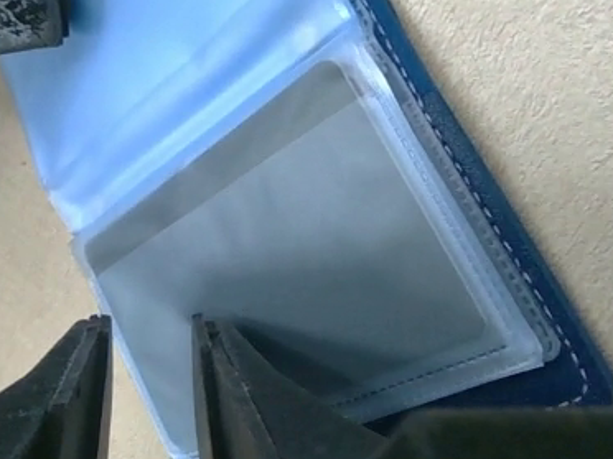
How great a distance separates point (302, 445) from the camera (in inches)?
3.15

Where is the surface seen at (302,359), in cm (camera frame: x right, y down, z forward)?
(-0.2, 2.5, 14.5)

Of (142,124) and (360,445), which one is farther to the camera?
(142,124)

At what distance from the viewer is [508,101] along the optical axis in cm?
12.5

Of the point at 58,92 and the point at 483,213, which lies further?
the point at 58,92

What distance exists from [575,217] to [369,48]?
1.69 inches

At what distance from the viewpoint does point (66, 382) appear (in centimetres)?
9.9

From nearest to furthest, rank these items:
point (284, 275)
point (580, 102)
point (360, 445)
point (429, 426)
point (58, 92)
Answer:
point (429, 426), point (360, 445), point (580, 102), point (284, 275), point (58, 92)

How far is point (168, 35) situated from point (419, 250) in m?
0.068

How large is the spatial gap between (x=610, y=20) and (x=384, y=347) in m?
0.064

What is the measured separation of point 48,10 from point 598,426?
144 millimetres

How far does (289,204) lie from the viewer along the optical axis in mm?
139

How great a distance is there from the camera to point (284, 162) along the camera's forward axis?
0.138m

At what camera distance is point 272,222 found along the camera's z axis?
0.142m

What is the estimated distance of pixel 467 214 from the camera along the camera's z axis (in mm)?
124

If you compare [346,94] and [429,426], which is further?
[346,94]

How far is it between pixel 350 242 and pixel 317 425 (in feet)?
0.167

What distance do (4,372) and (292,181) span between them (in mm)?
142

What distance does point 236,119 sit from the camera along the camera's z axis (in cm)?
14.4

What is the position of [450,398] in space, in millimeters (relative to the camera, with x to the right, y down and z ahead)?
(24, 29, 132)

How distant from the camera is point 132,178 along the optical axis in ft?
0.536

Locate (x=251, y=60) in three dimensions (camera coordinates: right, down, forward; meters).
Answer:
(-0.011, -0.033, 0.140)

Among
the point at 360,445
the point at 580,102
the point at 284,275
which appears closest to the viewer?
the point at 360,445
